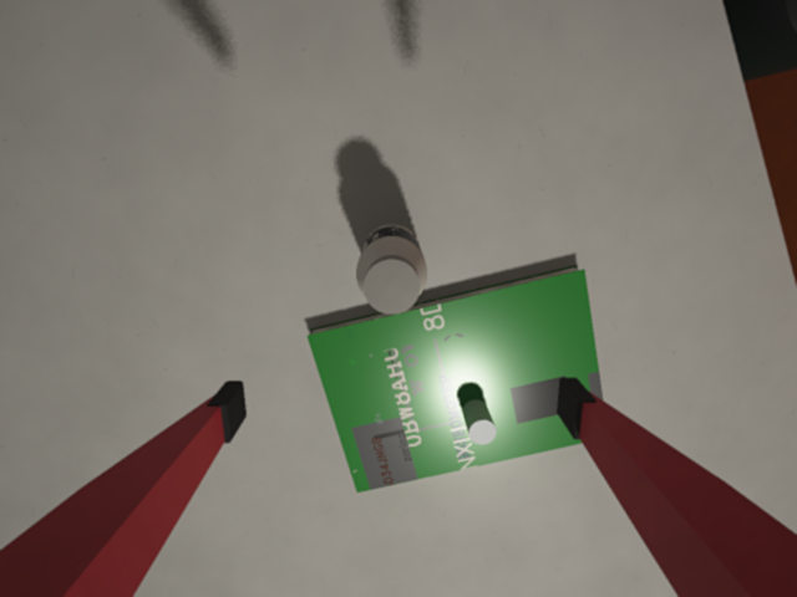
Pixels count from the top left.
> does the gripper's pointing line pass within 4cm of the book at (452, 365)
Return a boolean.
false
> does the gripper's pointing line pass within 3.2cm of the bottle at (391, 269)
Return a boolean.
true
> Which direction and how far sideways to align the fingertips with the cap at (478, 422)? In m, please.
right 0.056m
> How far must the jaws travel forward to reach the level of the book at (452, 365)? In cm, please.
roughly 19.7cm
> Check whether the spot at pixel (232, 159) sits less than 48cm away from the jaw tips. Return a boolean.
true
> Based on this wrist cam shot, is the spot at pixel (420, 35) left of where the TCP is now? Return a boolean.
false
